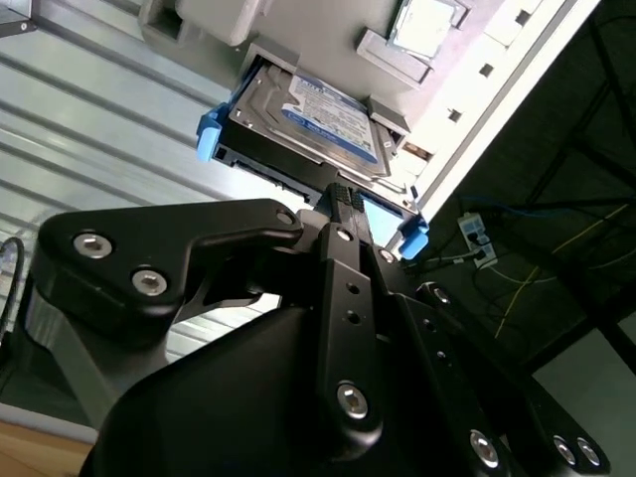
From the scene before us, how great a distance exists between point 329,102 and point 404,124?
0.07 meters

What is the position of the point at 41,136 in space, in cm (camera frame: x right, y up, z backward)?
(-24.0, 8.7, -33.8)

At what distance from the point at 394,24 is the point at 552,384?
1.79m

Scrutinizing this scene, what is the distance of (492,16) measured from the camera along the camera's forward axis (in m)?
0.27

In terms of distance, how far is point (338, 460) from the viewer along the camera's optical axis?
61mm

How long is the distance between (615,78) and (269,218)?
1.19 meters

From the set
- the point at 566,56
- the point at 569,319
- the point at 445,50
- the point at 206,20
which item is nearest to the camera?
the point at 206,20

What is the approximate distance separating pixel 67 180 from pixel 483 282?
4.568ft

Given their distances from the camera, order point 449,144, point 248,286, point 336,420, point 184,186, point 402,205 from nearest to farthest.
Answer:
1. point 336,420
2. point 248,286
3. point 402,205
4. point 449,144
5. point 184,186

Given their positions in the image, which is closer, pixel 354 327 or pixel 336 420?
pixel 336 420

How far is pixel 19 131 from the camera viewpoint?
1.101 feet

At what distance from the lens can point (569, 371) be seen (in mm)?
1545

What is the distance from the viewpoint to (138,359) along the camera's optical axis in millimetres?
70

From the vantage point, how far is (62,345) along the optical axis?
72 mm

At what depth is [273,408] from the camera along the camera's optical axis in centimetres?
6.5

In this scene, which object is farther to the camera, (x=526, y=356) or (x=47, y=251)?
(x=526, y=356)

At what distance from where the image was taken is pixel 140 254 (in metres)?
0.08

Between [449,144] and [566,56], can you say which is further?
[566,56]

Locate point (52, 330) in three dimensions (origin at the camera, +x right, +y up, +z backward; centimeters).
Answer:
(-5.0, -1.8, -7.3)

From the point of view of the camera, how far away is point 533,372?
1.69 meters

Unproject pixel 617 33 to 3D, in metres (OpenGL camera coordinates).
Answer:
(0.755, 0.511, -0.977)

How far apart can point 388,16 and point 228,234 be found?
0.25 meters

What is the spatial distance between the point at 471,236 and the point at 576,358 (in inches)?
28.81
